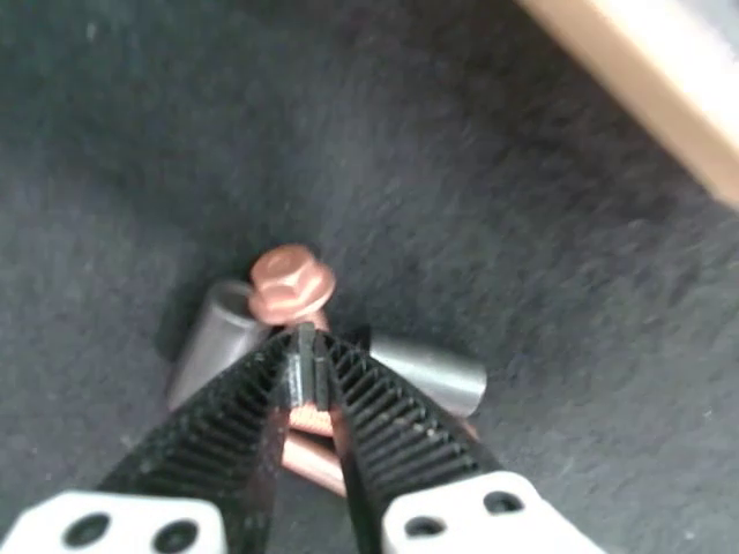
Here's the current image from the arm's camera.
- Determine whether point (380, 537) is positioned farther from the camera than the black table at (139, 139). Yes or no?
- No.
- Estimate the distance that separates point (383, 433) and the black table at (139, 139). (Unit: centimeters)
- 9.0 cm.
- Which is further into the scene, point (17, 140) or point (616, 25)?
- Point (17, 140).
